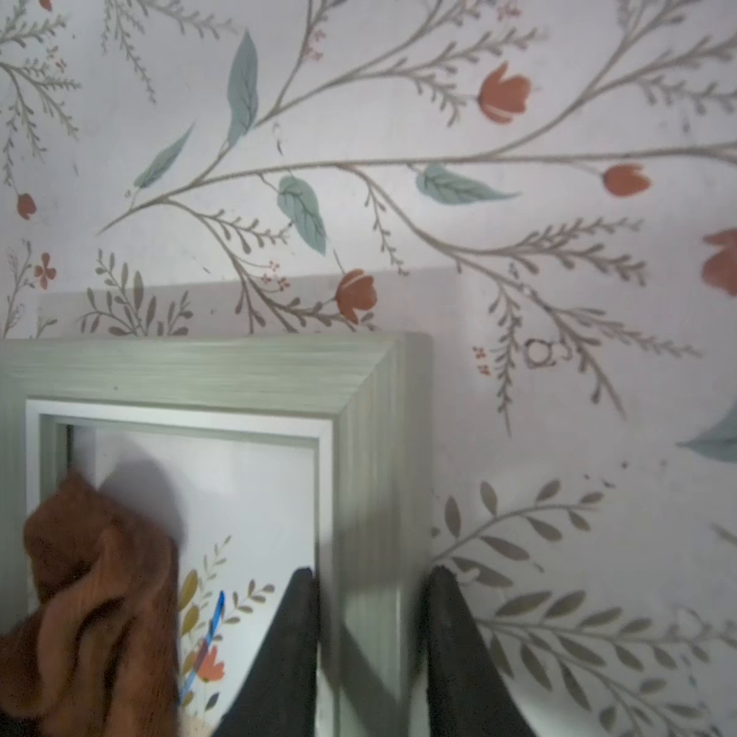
With depth held fixed, what translation aligns the gripper with the rust-brown cloth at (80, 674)?
Options: right: 8.2 cm, down: 3.7 cm | left: 8.2 cm, down: 3.7 cm | left: 8.2 cm, up: 3.7 cm | right: 8.2 cm, up: 3.7 cm
left: 8.2 cm, down: 3.7 cm
